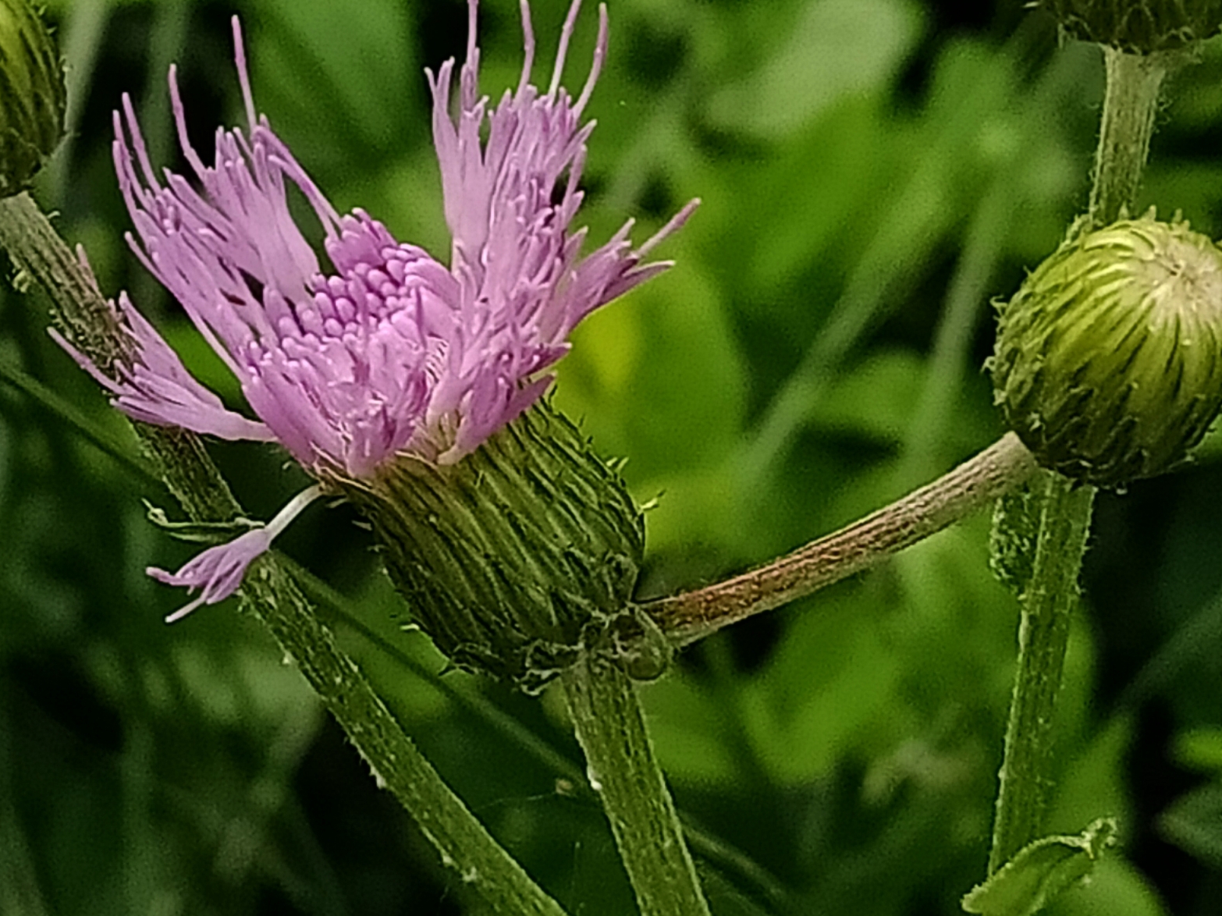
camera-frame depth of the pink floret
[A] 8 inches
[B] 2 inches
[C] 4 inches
A
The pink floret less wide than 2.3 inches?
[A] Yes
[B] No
A
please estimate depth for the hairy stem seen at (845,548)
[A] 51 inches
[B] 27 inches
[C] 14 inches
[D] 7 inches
D
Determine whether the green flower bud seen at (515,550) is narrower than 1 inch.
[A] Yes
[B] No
A
